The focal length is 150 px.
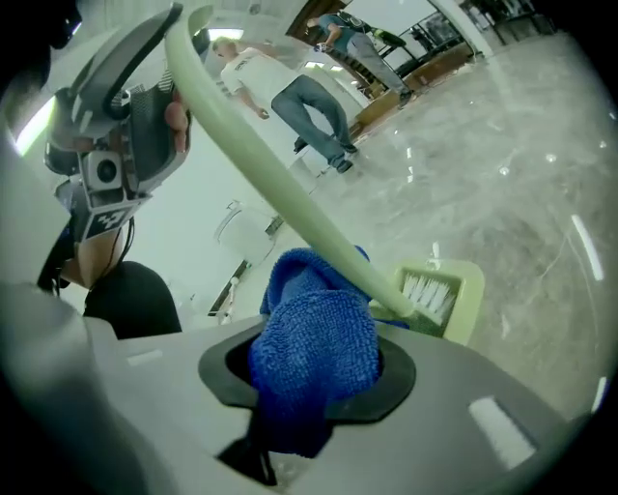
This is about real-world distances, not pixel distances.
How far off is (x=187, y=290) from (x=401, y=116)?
9.292ft

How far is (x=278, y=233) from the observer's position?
1.56 meters

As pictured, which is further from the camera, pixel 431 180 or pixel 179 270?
pixel 179 270

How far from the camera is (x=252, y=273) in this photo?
4.182 feet

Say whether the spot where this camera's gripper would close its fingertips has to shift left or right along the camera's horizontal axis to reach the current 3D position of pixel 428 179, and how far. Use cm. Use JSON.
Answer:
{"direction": "right", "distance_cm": 31.9}

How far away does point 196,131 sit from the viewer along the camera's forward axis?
1633 millimetres

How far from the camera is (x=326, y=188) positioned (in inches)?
46.73

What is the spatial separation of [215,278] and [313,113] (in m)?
4.03

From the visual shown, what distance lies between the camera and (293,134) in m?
2.63

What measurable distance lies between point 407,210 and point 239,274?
1.89 meters

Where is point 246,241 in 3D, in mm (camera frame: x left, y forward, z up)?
(537, 1180, -5)

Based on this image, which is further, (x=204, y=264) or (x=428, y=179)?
(x=204, y=264)

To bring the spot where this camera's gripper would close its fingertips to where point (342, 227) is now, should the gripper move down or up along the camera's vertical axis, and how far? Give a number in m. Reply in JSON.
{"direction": "up", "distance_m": 0.100}

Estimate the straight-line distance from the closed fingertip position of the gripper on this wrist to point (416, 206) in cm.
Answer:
34.4

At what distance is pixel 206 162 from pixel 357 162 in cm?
209.7

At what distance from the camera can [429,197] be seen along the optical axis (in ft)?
0.90

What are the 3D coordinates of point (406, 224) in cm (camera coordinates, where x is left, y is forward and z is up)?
(-21.4, 28.9, 3.5)

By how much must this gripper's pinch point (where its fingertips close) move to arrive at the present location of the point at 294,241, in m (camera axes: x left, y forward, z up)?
(0.092, 0.796, 0.050)

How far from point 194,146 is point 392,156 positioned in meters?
2.59

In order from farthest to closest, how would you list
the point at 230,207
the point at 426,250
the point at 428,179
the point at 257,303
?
the point at 230,207 > the point at 257,303 > the point at 428,179 > the point at 426,250

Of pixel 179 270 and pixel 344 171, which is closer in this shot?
pixel 344 171

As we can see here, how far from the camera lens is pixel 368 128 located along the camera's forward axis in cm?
189.4

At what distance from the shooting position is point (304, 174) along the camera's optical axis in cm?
159.4

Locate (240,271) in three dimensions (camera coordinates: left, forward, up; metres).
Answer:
(0.887, 1.749, -0.393)

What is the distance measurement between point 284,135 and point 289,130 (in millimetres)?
249

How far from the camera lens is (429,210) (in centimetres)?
25.6

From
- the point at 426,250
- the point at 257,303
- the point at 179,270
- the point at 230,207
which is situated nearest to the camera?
the point at 426,250
